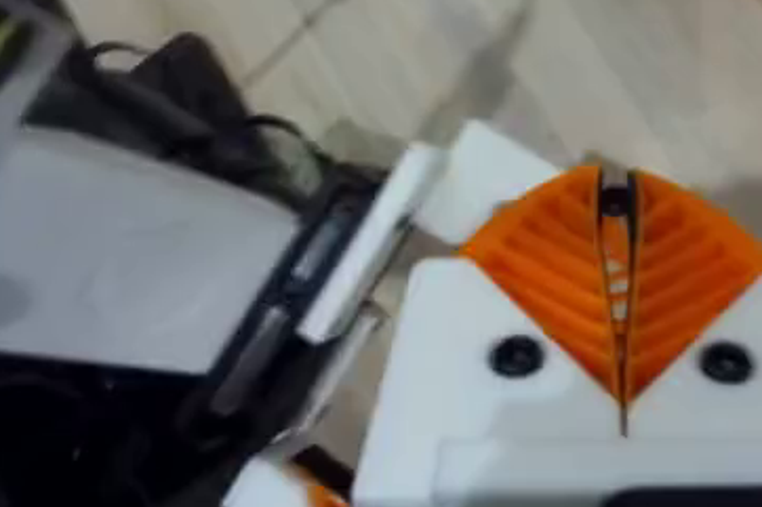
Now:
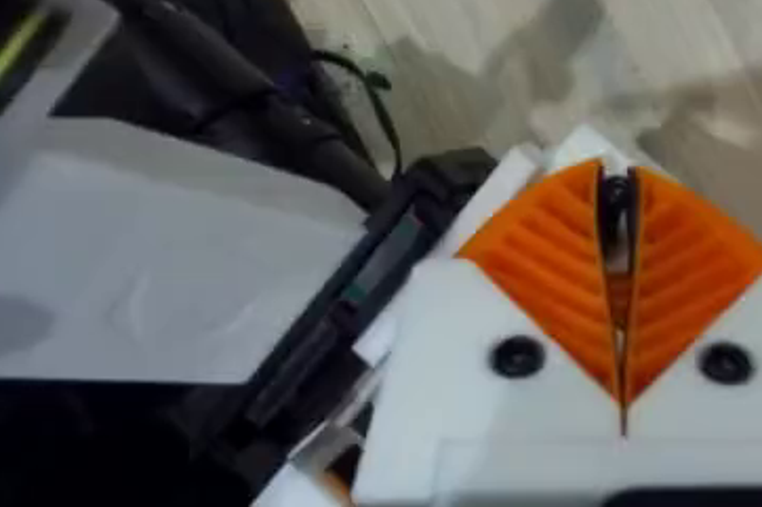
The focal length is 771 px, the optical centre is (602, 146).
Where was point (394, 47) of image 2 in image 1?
[336, 127]
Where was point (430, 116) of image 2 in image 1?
hidden
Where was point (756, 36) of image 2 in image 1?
[655, 99]
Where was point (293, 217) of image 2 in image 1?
[224, 217]
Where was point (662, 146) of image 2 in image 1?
hidden
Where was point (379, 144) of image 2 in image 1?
hidden
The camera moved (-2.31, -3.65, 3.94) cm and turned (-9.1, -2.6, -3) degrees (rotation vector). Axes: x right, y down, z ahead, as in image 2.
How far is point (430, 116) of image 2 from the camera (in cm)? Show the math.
Same point in image 1: hidden, so can't triangulate
Depth by eye ~ 40.8 cm
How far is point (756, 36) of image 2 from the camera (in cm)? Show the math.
Same point in image 1: (655, 99)
Lens distortion: small
Corrected for the turn = (655, 99) rotated by (9.1, 2.6, 3) degrees = (698, -23)
Parallax in y = -23 - 36 = -59 px
Pixels from centre = -23 - 146 = -169 px
Depth = (focal length * move down - pixels from centre * move ahead) / parallax = (771 * (-3.65) - (-169) * 3.94) / (-59) = (-2814.15 - (-665.86)) / (-59) = -2148.29 / (-59) = 36.4 cm
